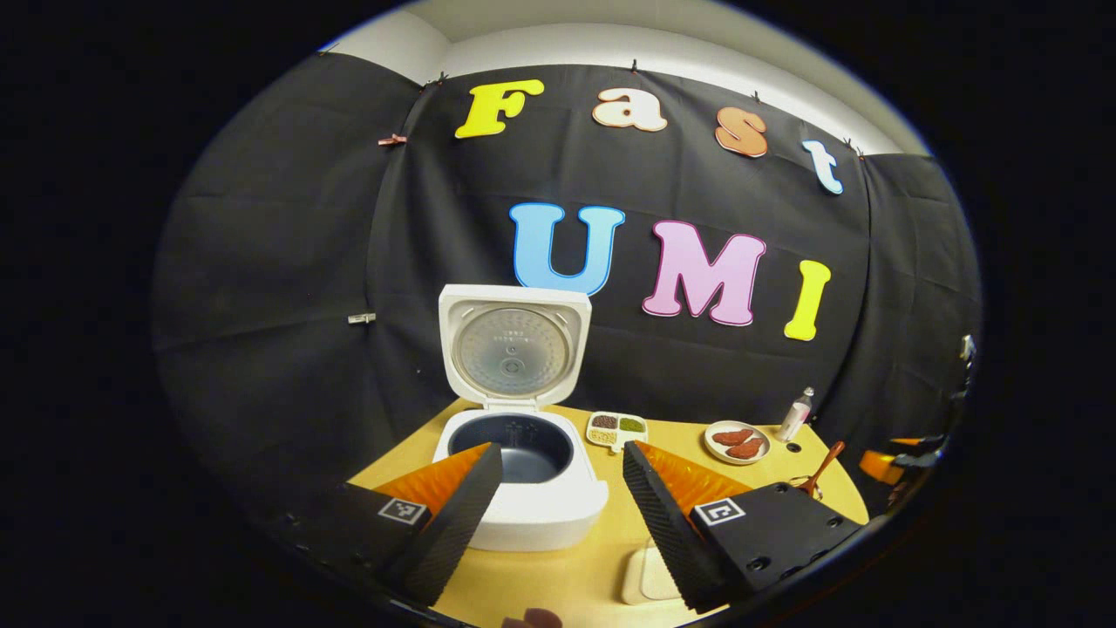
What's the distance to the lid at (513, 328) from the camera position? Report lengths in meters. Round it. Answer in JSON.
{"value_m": 0.43}
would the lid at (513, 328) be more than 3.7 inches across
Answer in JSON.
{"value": true}
